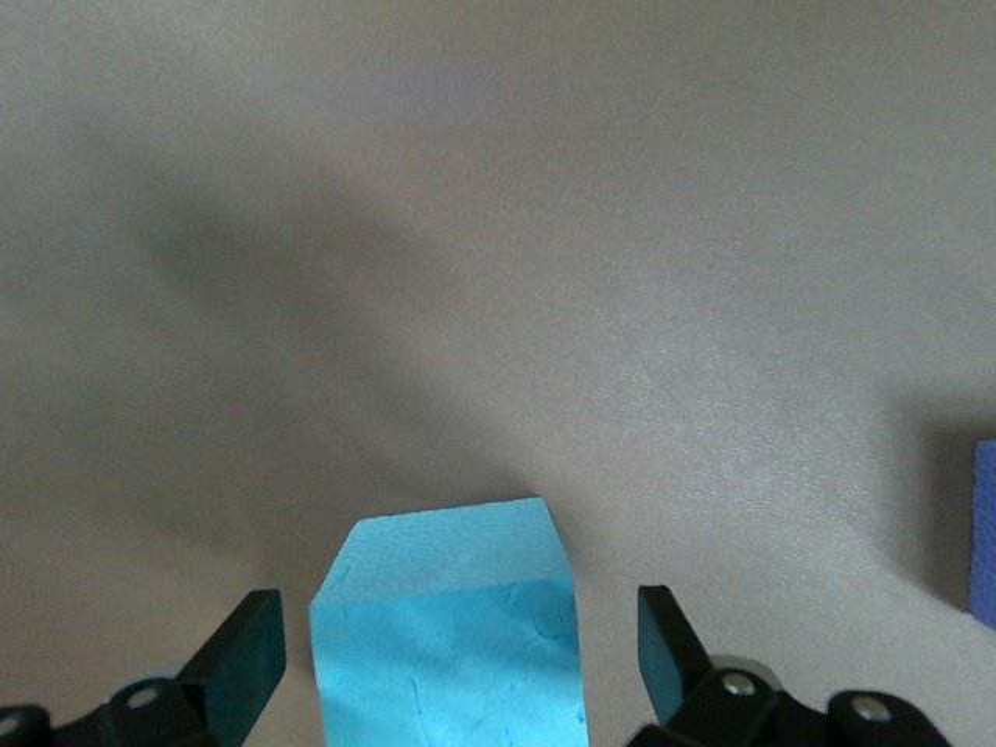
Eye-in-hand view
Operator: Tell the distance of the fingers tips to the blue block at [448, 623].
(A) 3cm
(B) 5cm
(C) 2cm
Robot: (A) 3cm
